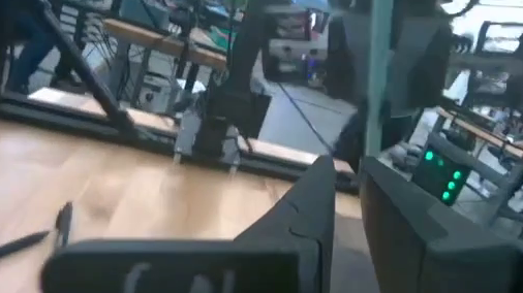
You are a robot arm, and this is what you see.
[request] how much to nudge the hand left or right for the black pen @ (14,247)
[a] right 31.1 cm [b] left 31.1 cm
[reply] b
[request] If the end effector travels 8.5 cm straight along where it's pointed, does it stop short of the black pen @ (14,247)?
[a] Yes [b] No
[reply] a
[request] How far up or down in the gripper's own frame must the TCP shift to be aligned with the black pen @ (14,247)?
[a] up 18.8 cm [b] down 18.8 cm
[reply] b
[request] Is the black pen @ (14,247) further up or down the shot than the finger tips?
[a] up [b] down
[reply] b
